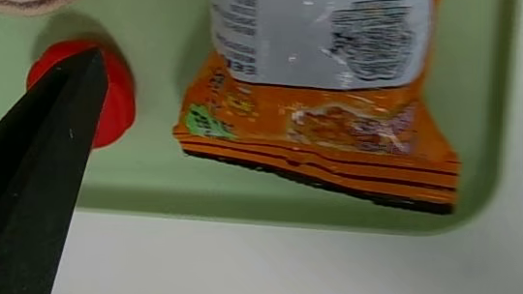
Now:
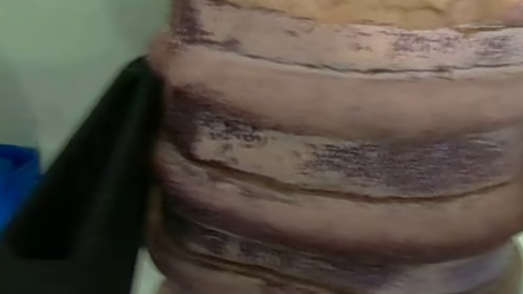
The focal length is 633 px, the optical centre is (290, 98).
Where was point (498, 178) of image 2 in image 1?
out of view
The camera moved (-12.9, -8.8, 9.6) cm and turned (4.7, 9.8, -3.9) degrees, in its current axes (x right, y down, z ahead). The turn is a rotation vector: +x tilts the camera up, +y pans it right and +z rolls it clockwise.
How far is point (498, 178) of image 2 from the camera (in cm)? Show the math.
Match in image 1: out of view, so can't triangulate
Estimated depth ≈ 9.0 cm
